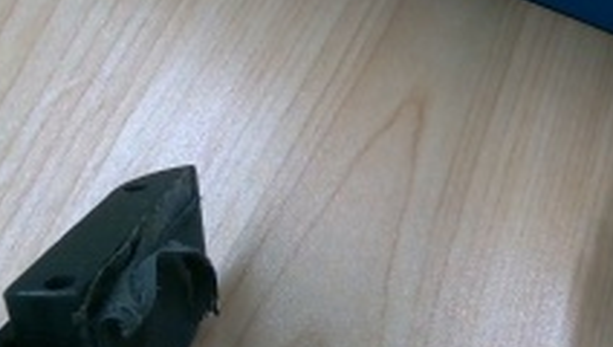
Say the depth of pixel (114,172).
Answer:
roughly 11.8 cm
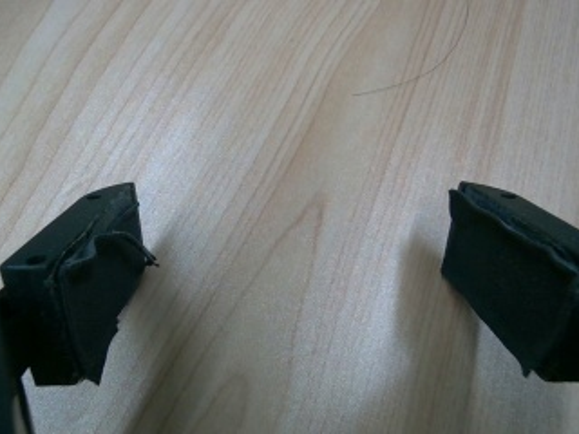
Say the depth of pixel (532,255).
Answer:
roughly 6.2 cm
